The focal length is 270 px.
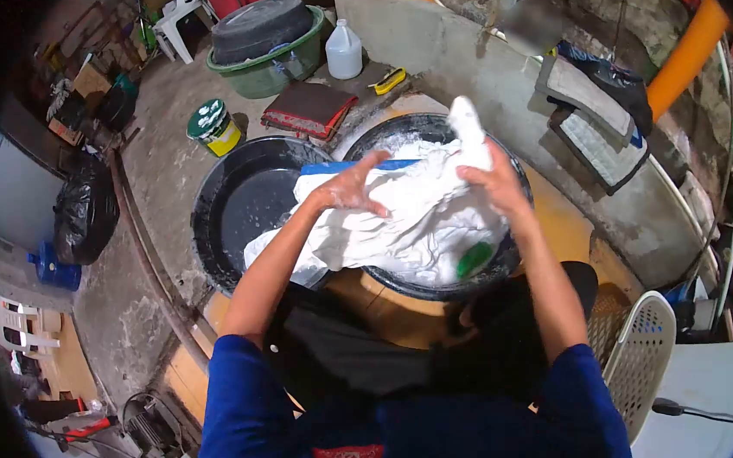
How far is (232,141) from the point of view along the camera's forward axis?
2.831 ft

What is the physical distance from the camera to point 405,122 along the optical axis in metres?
0.721

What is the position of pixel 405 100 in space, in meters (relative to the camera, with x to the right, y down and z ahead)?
(0.155, -0.539, 1.010)

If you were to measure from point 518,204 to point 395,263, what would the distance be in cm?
33.8

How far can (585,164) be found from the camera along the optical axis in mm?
605

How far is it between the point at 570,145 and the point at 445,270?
557 millimetres

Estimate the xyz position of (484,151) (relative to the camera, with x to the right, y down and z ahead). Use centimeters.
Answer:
(16.9, -11.5, 34.9)

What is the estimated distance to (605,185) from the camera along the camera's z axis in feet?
1.926

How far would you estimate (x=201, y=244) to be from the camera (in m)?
0.704

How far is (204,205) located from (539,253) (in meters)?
0.862

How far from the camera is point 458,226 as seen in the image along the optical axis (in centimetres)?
62.1

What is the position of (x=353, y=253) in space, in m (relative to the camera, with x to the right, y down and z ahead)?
(-0.028, 0.054, 0.582)

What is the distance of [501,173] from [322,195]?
25.9 centimetres

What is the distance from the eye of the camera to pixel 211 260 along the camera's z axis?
704mm

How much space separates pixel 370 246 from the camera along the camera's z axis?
1.898ft

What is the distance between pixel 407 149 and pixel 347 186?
42.3cm

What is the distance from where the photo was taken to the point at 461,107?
1.198 ft
